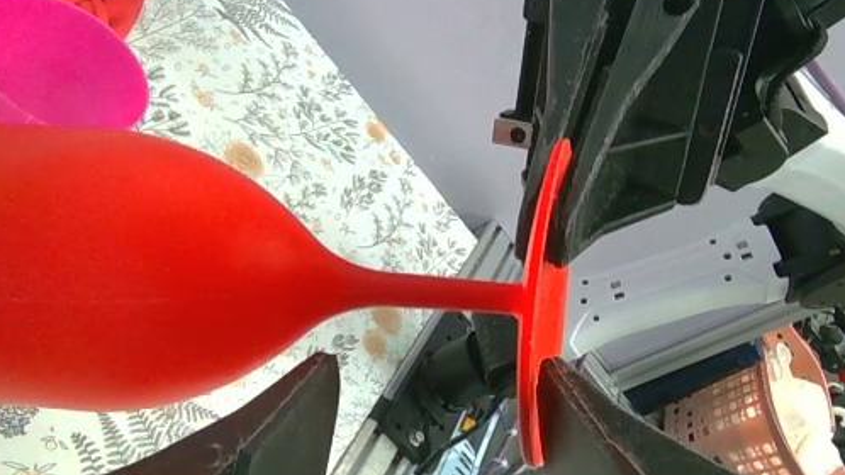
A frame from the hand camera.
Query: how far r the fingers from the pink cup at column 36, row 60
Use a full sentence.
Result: Right now, the pink cup at column 36, row 60 is 32.3 centimeters from the gripper tips.
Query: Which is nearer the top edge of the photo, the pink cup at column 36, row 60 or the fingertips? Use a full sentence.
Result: The pink cup at column 36, row 60 is nearer the top of the photo than the fingertips.
